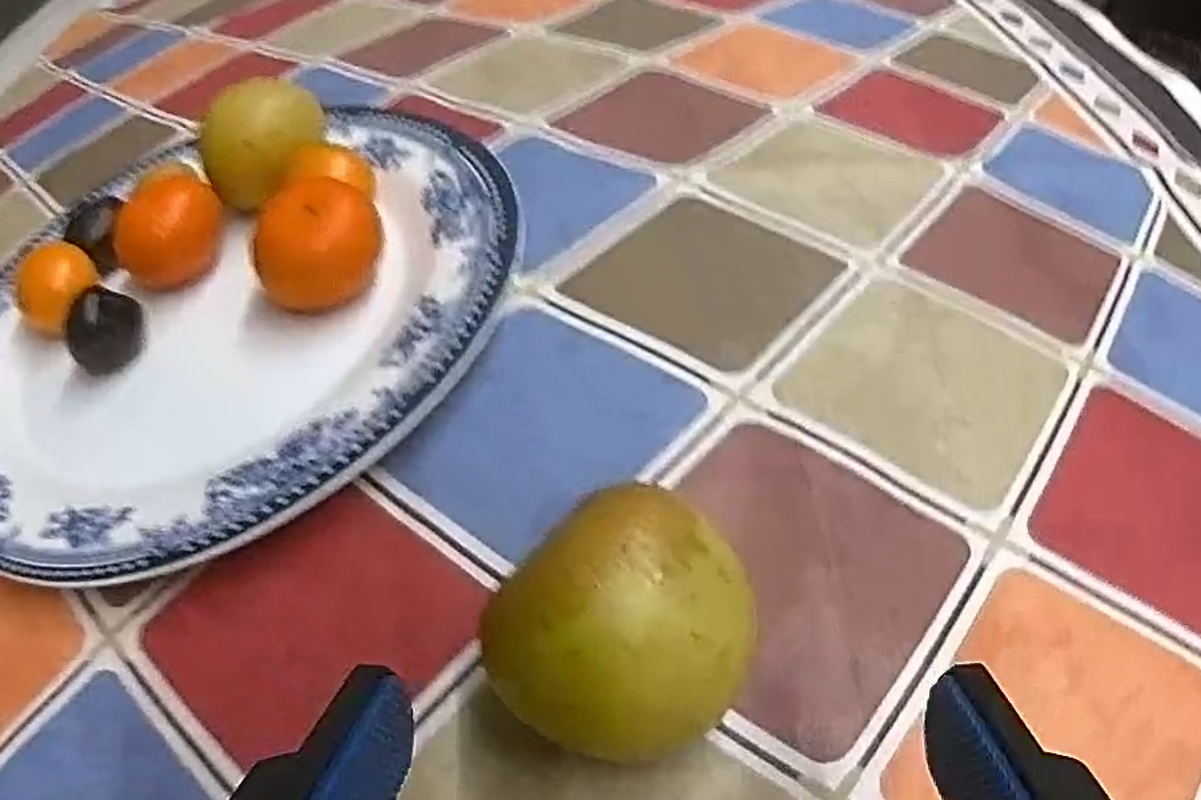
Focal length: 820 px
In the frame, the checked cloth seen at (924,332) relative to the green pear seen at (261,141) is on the right.
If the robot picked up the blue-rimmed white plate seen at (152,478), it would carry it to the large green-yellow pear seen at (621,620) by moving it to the right in the frame.
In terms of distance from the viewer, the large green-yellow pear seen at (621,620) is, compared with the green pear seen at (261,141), closer.
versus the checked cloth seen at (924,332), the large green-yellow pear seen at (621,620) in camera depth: closer
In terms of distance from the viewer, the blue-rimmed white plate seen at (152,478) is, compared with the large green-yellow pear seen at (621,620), farther.
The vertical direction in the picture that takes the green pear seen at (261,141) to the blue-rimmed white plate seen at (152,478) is down.
